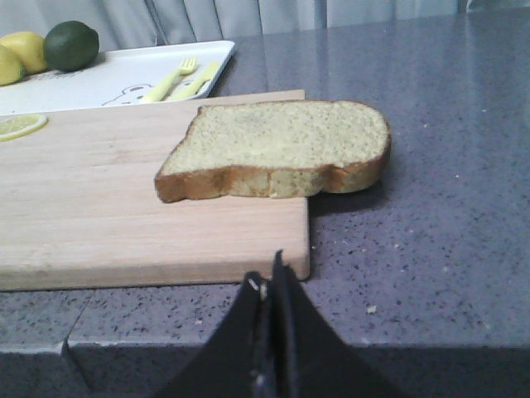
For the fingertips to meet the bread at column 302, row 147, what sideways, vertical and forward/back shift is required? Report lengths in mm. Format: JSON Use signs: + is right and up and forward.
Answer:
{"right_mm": 22, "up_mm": 4, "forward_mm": 157}
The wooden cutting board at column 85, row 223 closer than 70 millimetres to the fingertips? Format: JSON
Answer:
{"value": false}
